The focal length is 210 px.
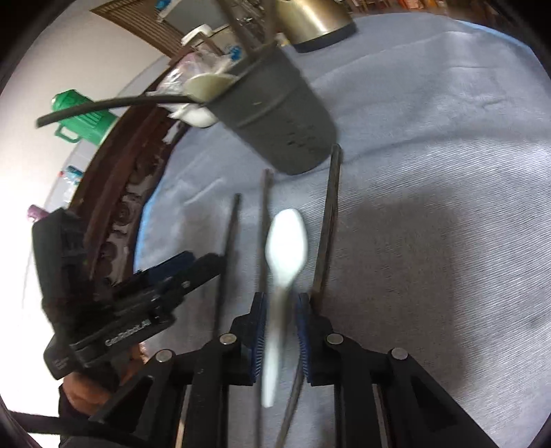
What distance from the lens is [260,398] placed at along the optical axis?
126mm

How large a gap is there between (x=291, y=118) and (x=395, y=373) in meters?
0.156

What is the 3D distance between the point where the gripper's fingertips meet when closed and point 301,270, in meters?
0.028

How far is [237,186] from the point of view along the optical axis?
9.13 inches

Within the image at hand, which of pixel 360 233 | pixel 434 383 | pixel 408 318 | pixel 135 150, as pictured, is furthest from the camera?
pixel 135 150

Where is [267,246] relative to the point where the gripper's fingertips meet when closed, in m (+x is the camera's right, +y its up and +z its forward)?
(-0.009, 0.034, 0.034)

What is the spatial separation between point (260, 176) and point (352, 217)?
11.5 cm

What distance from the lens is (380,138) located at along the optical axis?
0.143 meters

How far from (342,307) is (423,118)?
0.164 meters

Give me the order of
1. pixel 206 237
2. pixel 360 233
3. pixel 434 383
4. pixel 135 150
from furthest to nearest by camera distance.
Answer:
pixel 135 150 → pixel 206 237 → pixel 360 233 → pixel 434 383

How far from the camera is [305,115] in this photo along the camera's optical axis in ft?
0.434

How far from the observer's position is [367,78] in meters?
0.176

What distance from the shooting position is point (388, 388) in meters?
0.052

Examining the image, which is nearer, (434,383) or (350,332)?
(434,383)

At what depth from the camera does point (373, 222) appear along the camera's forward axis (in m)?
0.127

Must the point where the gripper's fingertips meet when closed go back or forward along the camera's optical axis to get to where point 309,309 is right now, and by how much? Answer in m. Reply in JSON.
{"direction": "back", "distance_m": 0.030}

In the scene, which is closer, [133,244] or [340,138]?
[340,138]

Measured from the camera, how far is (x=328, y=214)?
14.7 cm

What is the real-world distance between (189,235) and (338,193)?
198 millimetres

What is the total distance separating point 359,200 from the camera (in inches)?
5.42

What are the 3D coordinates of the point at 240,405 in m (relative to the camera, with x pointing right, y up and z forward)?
(-0.031, -0.132, 0.133)

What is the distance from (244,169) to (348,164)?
0.426 ft

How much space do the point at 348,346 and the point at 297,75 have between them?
159 millimetres

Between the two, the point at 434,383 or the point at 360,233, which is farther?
the point at 360,233

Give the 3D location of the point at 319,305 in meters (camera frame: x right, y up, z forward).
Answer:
(0.026, -0.040, 0.130)

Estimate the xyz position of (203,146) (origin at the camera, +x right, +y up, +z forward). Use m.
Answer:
(-0.146, 0.187, 0.362)

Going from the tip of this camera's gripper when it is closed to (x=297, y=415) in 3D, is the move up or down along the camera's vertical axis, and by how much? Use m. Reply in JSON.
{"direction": "down", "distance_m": 0.079}
